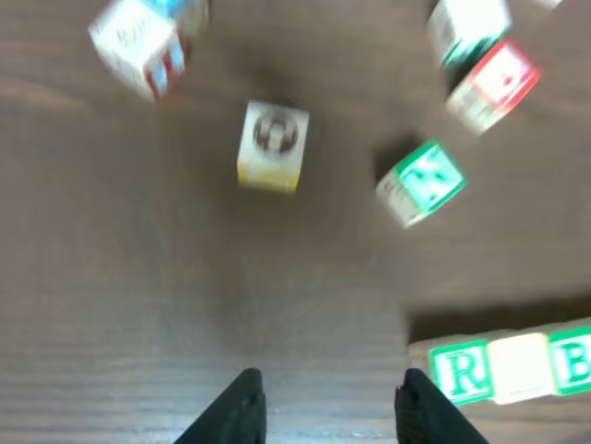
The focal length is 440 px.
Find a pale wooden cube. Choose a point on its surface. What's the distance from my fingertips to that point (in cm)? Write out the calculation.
Where the fingertips would meet: pixel (323, 394), depth: about 9.5 cm
Pale wooden cube: pixel (275, 125), depth: about 21.0 cm
Forward = object depth - fingertip depth = 21.0 - 9.5 = 11.5 cm
Right of the fingertips: about -2.4 cm
Down from the fingertips: about -8.8 cm
Total distance = sqrt(forward^2 + right^2 + down^2) = sqrt(11.5^2 + (-2.4)^2 + (-8.8)^2) = 14.7 cm
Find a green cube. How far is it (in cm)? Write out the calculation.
Position in the image: (575, 352)
Opposite edges: (570, 330), (582, 392)
Size in the image = sqrt((582 - 570)^2 + (392 - 330)^2) = 63 px
True size: about 3.1 cm
Distance from the camera = focal length * true size / size in the image = 440 * 3.1 / 63 = 21.7 cm
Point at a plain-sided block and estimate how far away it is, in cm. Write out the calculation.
Position in the image: (518, 352)
Opposite edges: (516, 336), (524, 399)
Size in the image = sqrt((524 - 516)^2 + (399 - 336)^2) = 64 px
True size: about 3.0 cm
Distance from the camera = focal length * true size / size in the image = 440 * 3.0 / 64 = 20.6 cm
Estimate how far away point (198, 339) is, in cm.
21.9
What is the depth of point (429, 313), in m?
0.240
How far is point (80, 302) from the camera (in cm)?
21.3
